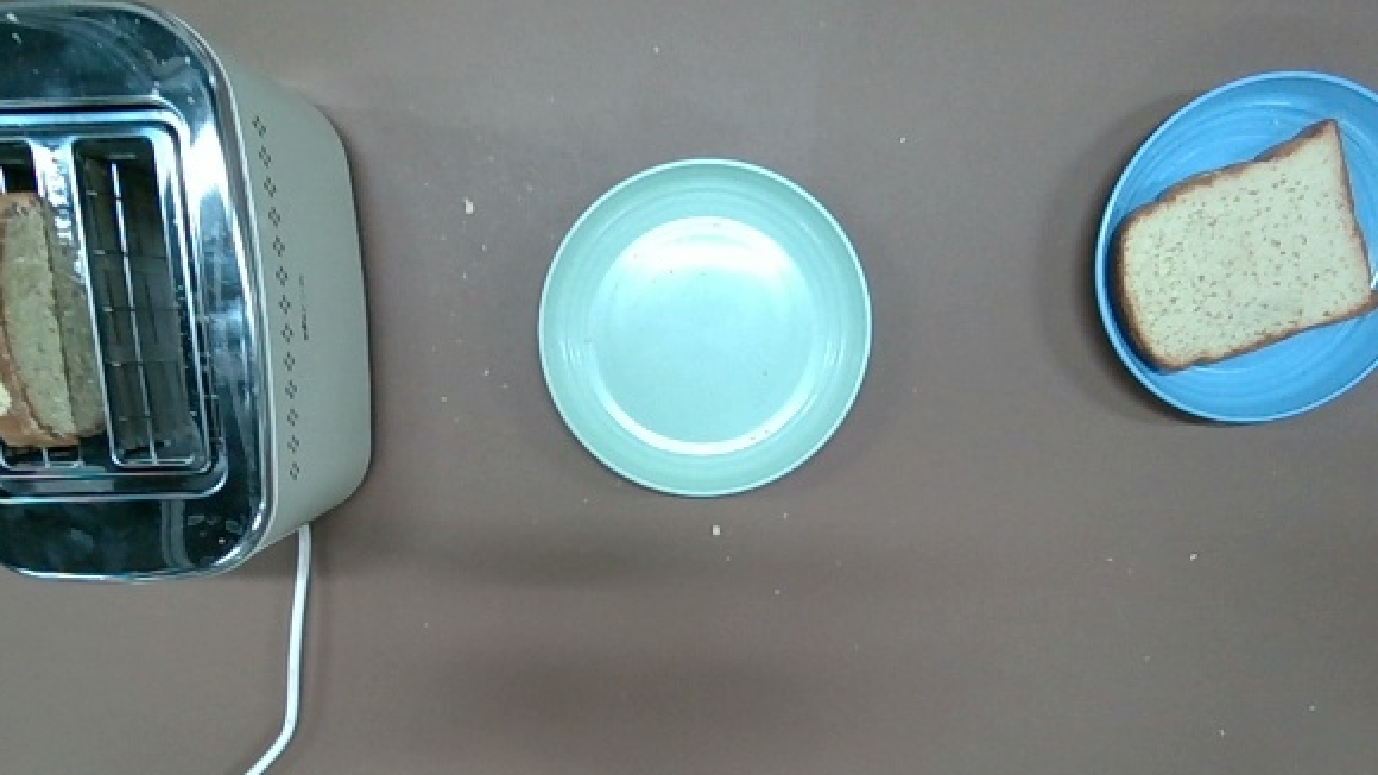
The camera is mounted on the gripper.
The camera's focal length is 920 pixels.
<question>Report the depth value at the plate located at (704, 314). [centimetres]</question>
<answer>56.4 cm</answer>
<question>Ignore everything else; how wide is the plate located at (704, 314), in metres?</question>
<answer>0.198 m</answer>
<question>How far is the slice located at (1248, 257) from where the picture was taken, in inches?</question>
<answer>21.2 in</answer>
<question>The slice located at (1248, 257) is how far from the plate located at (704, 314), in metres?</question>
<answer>0.321 m</answer>
